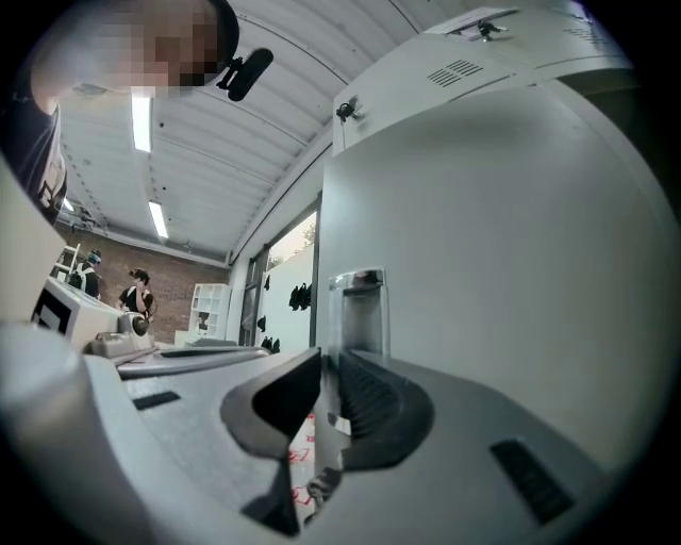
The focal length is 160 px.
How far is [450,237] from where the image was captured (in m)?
0.087

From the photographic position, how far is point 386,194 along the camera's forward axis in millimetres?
113

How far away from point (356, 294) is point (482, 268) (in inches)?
3.16

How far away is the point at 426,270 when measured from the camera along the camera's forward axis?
3.66 inches

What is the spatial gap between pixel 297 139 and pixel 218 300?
329.5 cm

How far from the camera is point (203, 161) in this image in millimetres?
1374

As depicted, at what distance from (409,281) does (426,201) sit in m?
0.058

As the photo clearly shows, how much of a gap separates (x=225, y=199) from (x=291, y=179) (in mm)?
1228

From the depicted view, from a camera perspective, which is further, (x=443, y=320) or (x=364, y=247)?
(x=364, y=247)

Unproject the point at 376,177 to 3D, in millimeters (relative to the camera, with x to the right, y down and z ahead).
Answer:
(35, -79, 120)

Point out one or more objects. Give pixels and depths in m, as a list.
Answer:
- metal latch plate (356, 310): 0.108 m

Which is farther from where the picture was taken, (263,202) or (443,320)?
(263,202)

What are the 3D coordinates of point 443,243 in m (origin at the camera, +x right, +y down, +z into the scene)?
(0.069, -0.018, 0.089)

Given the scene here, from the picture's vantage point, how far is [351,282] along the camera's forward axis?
0.111m

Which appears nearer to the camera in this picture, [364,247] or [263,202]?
[364,247]

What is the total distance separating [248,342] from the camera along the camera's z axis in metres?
2.567

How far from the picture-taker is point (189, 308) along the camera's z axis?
297.5cm

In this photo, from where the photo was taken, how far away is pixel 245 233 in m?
2.851
